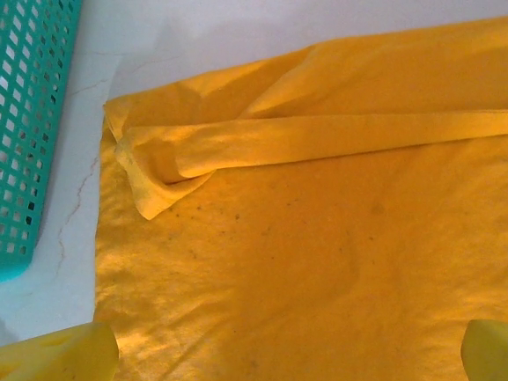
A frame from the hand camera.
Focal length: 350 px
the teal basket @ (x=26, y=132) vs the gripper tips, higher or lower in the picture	Higher.
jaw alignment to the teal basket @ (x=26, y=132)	Left: 18 centimetres, then up: 2 centimetres.
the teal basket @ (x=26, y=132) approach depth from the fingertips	16 centimetres.
